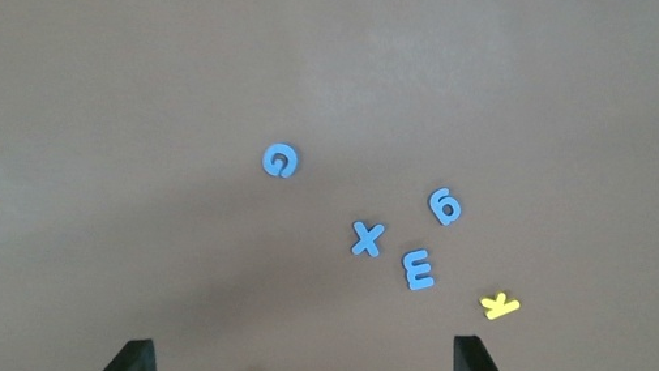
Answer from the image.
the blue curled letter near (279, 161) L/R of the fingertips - Left.
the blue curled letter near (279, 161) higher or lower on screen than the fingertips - Higher.
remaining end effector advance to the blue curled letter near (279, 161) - 0.328 m.
